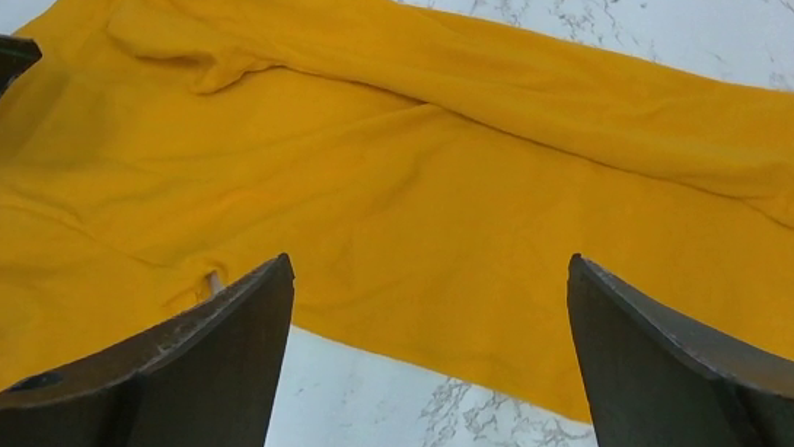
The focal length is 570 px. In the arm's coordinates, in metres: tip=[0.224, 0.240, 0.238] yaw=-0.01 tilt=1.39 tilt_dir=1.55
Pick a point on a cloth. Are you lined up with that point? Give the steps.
Cloth: at (226, 109)
Spot straight below the gripper: (421, 414)
Offset right in the image ≈ -0.150 m
Offset up in the image ≈ 0.219 m
Image right, in the arm's axes = (cos(yaw), sin(yaw)) = (cos(-0.01), sin(-0.01)) = (1.000, -0.010)
Image up, in the arm's axes = (-sin(yaw), cos(yaw)) = (0.010, 1.000)
Move = offset right · image right + offset up · image up = -0.150 · (1.000, -0.010) + 0.219 · (0.010, 1.000) = (-0.148, 0.221) m
Target = tip + move = (0.224, 0.240) + (-0.148, 0.221) = (0.076, 0.461) m
Distance to move = √((-0.148)² + 0.221²) = 0.266 m
Lined up (within 0.02 m)? 0.266 ≥ 0.02, so no
